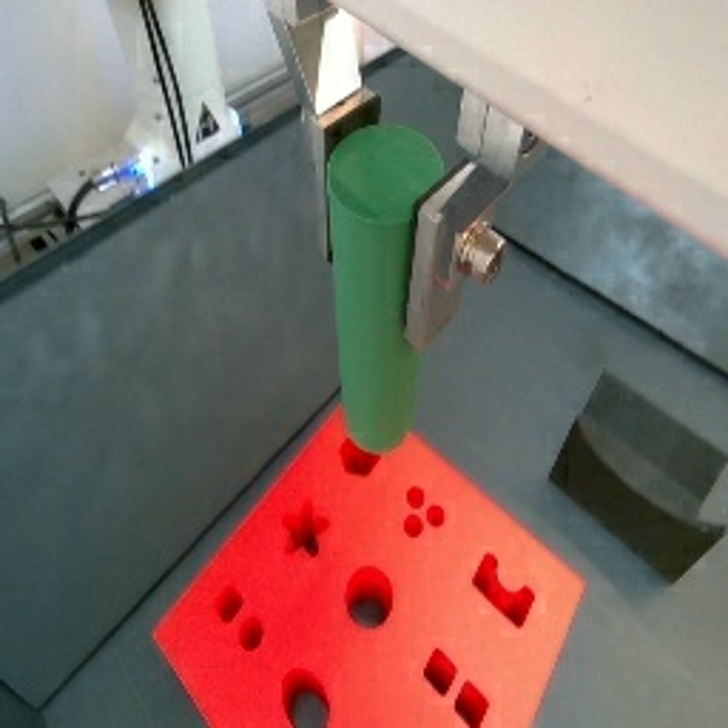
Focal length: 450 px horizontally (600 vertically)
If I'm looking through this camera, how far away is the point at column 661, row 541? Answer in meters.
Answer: It's roughly 0.374 m from the lens.
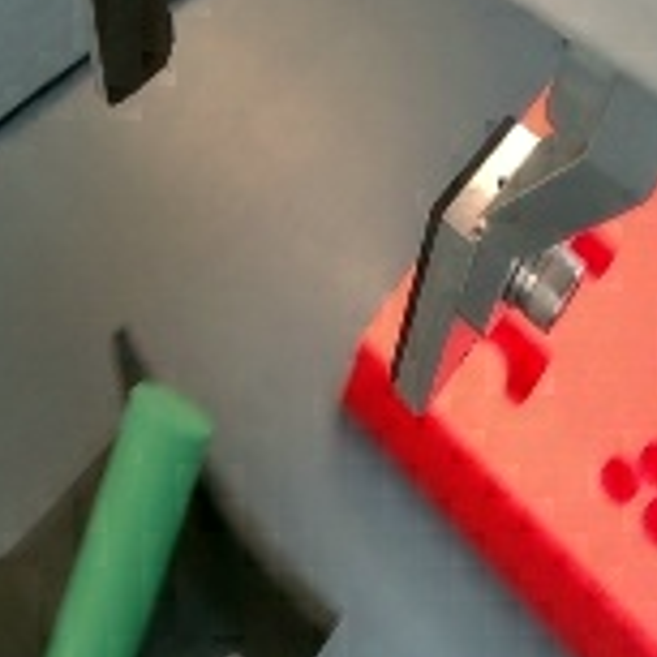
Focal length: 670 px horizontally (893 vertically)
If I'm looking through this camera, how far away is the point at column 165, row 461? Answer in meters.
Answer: It's roughly 0.234 m from the lens.
